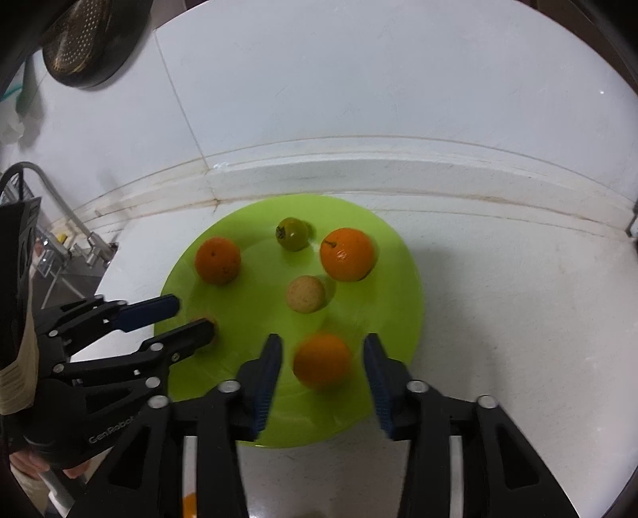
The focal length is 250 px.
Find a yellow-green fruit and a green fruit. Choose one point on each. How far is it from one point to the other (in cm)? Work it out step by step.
Yellow-green fruit: pixel (304, 294), depth ≈ 16.7 cm
Green fruit: pixel (291, 232), depth ≈ 19.8 cm
Gap across the image ≈ 4.9 cm
Depth gap = 19.8 − 16.7 = 3.1 cm
Total distance = √(gap across the image² + depth gap²) = √(4.9² + 3.1²) = 5.8 cm
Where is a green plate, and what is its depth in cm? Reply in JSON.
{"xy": [249, 308], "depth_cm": 18.9}
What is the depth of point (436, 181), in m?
0.229
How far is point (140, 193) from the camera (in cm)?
28.5
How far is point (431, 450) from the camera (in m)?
0.047
